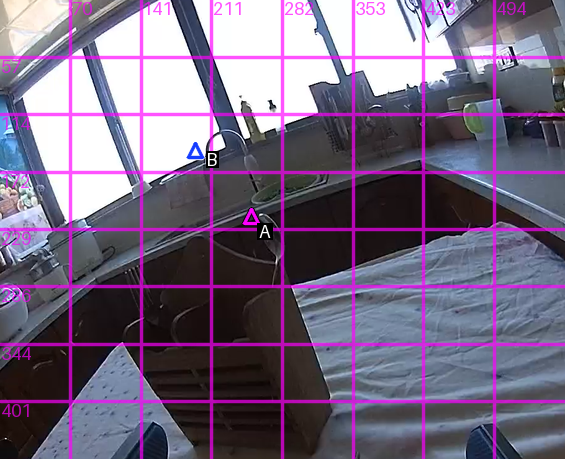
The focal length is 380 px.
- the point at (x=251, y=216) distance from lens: 141 cm
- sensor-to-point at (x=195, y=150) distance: 216 cm
